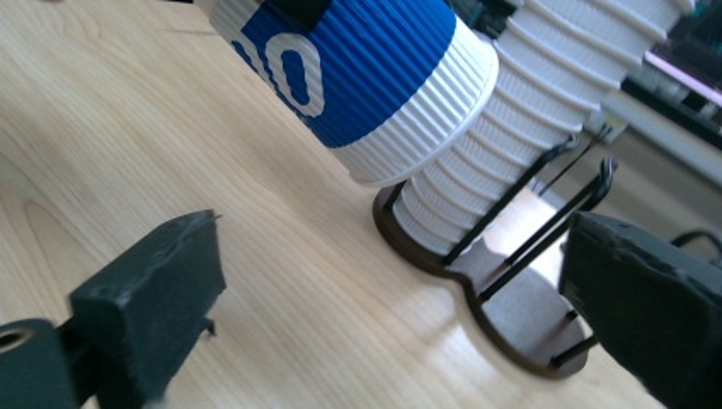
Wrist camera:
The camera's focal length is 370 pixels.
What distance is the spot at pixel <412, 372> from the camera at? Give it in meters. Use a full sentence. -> The spot at pixel <412, 372> has a depth from the camera of 0.218 meters.
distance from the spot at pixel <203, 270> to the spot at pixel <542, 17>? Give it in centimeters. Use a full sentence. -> Measured point to point, the spot at pixel <203, 270> and the spot at pixel <542, 17> are 21.6 centimeters apart.
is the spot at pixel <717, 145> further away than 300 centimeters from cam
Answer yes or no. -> no
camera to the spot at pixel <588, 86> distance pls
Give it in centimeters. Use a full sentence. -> From the lens, the spot at pixel <588, 86> is about 20.5 centimeters away.
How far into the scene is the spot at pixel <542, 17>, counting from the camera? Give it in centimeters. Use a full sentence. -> Measured from the camera, the spot at pixel <542, 17> is 20.2 centimeters away.
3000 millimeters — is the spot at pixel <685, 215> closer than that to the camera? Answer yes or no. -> yes
